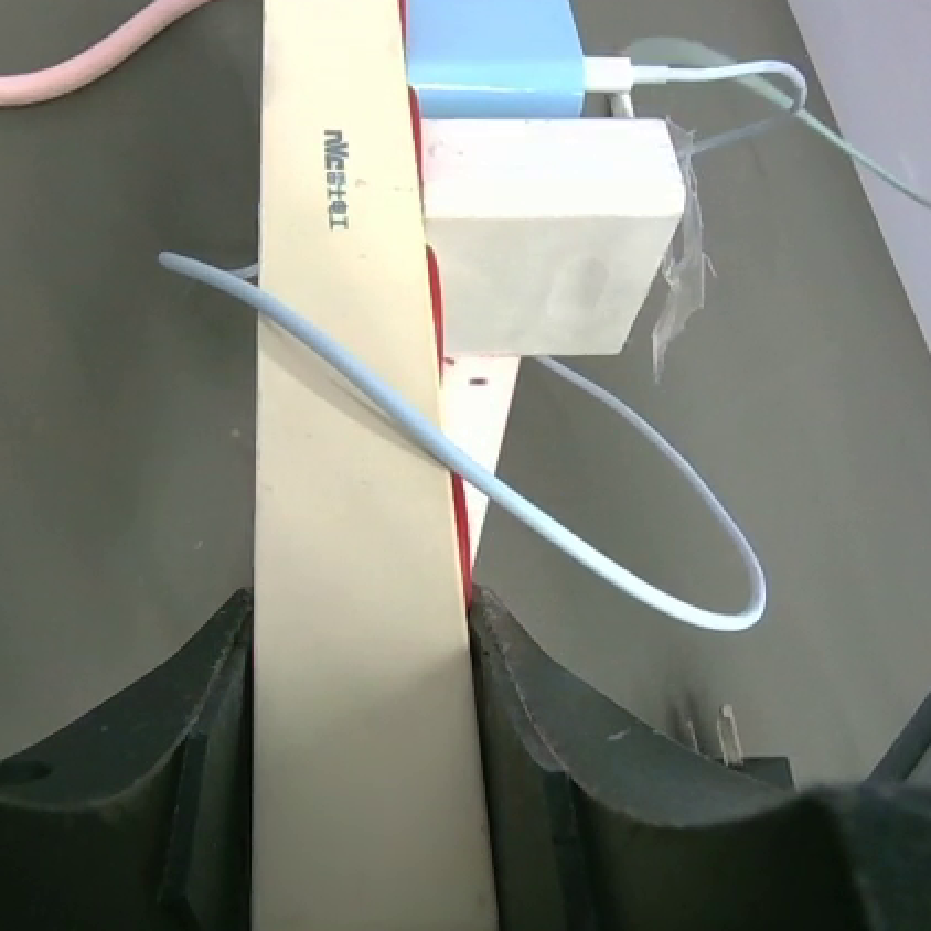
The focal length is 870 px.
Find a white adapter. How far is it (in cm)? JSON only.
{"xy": [552, 232], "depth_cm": 18.2}
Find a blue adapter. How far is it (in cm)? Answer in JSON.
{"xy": [495, 51], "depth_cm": 19.8}
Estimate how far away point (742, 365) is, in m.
0.40
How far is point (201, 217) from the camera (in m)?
0.26
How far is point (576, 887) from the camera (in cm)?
6.3
